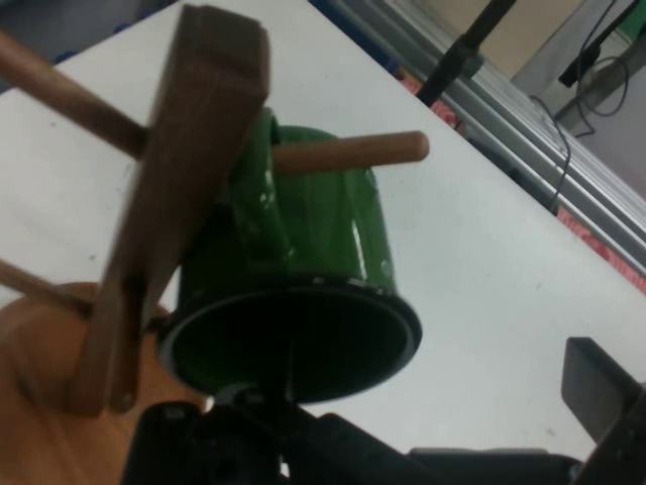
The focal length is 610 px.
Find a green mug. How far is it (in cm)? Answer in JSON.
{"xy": [288, 278], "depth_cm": 18.3}
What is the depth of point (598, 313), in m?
0.636
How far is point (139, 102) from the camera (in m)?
0.525
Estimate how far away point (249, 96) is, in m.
0.148
